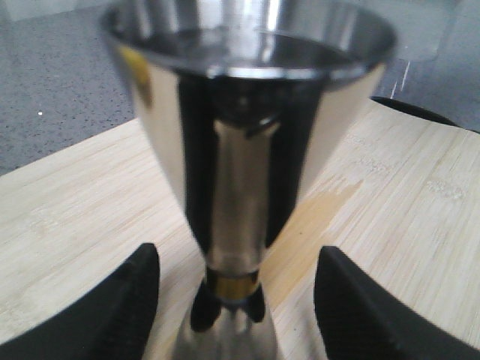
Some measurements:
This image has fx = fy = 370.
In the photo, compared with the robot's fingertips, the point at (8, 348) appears lower.
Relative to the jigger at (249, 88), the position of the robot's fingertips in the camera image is lower.
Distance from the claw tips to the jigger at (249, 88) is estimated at 67 mm.
